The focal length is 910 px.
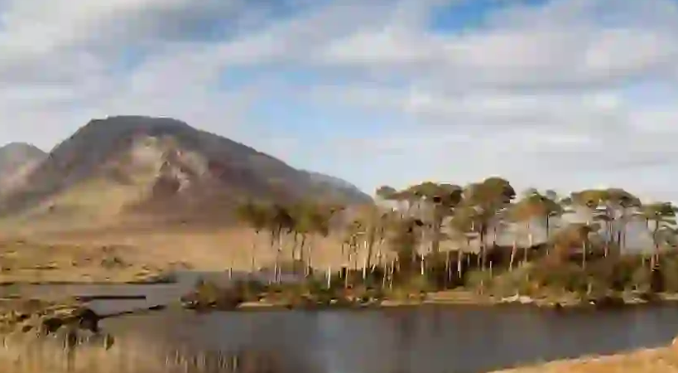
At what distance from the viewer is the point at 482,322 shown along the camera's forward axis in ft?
243

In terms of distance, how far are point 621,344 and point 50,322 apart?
122 feet

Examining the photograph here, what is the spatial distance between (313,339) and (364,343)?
4.18m

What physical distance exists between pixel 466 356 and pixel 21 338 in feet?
82.0

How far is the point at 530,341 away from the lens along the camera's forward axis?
60.9m

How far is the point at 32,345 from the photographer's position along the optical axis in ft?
158

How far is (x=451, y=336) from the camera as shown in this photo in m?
64.0

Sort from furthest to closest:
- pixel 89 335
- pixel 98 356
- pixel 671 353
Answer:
pixel 89 335 > pixel 98 356 > pixel 671 353

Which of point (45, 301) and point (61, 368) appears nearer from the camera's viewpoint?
point (61, 368)

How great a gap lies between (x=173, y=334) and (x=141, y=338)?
454 cm

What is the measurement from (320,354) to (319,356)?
2.69ft

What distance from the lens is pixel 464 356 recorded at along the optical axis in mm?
51811

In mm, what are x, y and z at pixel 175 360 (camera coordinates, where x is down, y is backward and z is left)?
(9334, -48600, 8776)

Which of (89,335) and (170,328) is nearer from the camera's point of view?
(89,335)

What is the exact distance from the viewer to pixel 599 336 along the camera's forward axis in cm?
6641

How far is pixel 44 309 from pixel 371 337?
2319 cm

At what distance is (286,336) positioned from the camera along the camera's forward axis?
63.5 meters

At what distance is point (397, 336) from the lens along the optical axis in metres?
64.2

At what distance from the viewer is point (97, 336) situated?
56.8 m

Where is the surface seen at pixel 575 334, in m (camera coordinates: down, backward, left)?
(10.87, -67.24, -17.38)

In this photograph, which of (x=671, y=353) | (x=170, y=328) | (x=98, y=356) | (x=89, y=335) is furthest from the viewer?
(x=170, y=328)

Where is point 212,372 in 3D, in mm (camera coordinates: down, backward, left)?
(9189, -44702, 6263)

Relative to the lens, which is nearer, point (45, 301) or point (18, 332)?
point (18, 332)
